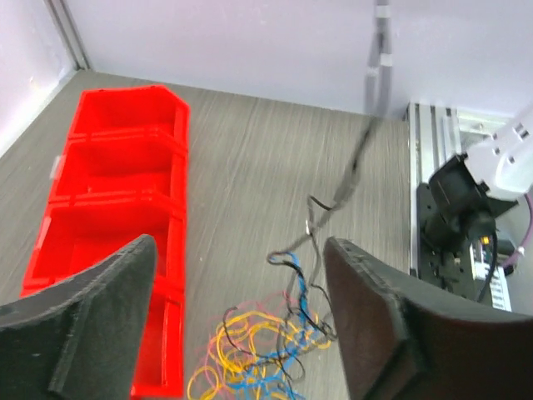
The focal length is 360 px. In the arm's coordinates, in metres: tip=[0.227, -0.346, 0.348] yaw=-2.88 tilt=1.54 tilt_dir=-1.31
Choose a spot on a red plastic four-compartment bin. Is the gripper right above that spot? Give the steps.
Red plastic four-compartment bin: at (136, 212)
Where the gripper would land: (256, 396)
Error right in the image ≈ -0.161 m
Error up in the image ≈ 0.219 m
Image right, in the arm's axes = (cos(yaw), sin(yaw)) = (cos(-2.88), sin(-2.88)) = (-0.966, -0.259)
Image up, in the arm's axes = (-sin(yaw), cos(yaw)) = (0.259, -0.966)
Move = error right * image right + error up * image up = -0.161 * (-0.966, -0.259) + 0.219 * (0.259, -0.966) = (0.212, -0.170) m
Target = tip + move = (0.227, -0.346) + (0.212, -0.170) = (0.439, -0.516) m
Distance to move = sqrt(0.212^2 + (-0.170)^2) = 0.272 m
Lined up (within 0.02 m)? 0.272 >= 0.02, so no
